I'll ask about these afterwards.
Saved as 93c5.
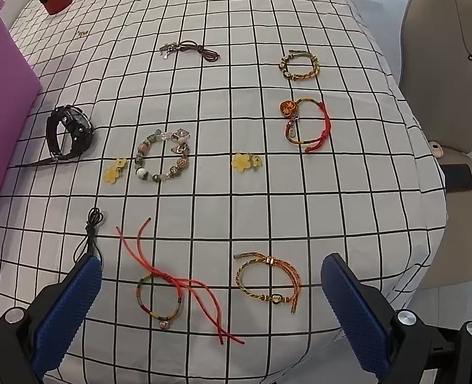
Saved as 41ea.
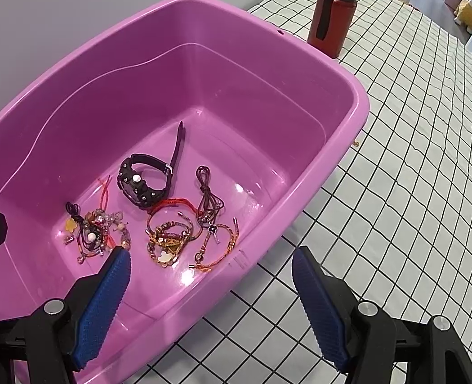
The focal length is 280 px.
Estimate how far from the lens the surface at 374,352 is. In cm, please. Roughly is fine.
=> 6
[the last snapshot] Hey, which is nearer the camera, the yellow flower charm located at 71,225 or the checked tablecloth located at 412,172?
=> yellow flower charm
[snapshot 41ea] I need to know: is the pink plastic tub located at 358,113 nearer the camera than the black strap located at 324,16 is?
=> yes
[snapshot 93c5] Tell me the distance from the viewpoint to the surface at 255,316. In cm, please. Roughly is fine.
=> 25
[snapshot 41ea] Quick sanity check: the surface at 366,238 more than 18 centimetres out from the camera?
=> yes
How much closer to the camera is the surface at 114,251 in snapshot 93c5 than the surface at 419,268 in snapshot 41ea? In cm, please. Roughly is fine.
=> 7
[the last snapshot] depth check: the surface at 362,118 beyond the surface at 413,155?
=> no
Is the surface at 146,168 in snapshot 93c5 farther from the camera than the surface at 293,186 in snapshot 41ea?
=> yes
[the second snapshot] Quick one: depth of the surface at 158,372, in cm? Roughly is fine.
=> 28
